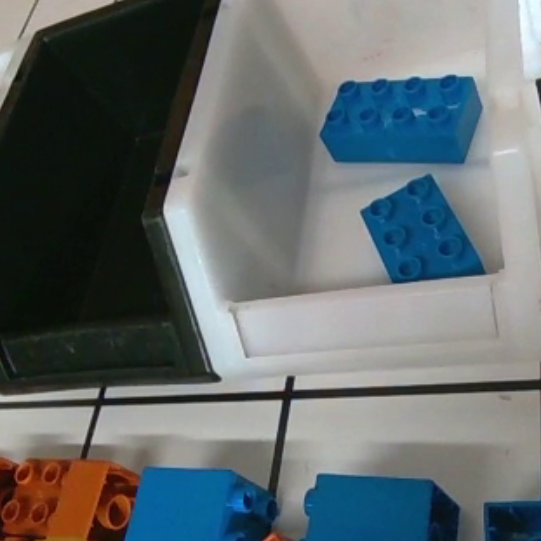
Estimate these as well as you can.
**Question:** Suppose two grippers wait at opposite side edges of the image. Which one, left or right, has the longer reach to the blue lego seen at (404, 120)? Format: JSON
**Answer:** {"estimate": "left"}

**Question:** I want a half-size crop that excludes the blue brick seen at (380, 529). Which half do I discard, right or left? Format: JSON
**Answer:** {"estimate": "right"}

